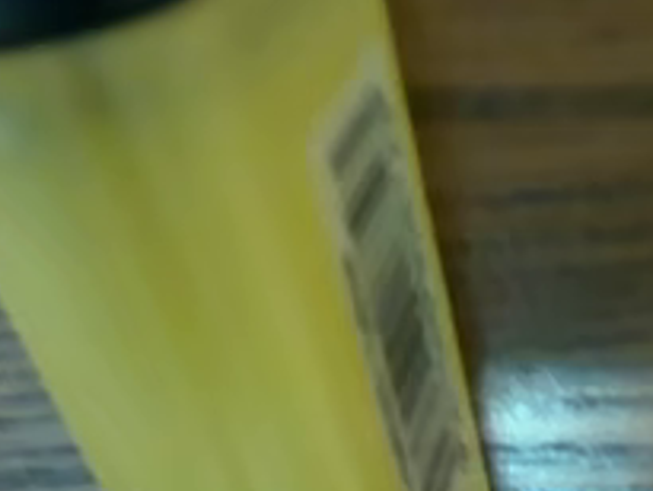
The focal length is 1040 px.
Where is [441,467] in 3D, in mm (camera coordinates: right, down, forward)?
(8, 15, 68)

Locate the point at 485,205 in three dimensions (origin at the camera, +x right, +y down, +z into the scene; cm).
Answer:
(1.0, -0.3, 6.7)

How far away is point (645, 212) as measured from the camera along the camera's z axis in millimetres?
66

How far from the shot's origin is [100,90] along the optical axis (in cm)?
4.6

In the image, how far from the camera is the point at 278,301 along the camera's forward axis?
5.1cm

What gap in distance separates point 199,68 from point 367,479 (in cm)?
2.5

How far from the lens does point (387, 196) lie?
6.2 centimetres

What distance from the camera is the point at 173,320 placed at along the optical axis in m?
0.050

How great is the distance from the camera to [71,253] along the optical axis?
0.160 feet

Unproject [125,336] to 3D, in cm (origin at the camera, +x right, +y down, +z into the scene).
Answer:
(-0.9, 0.4, 5.0)

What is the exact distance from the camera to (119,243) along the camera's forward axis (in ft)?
0.159

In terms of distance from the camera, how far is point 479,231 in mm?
68

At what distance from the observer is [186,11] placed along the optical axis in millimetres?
48
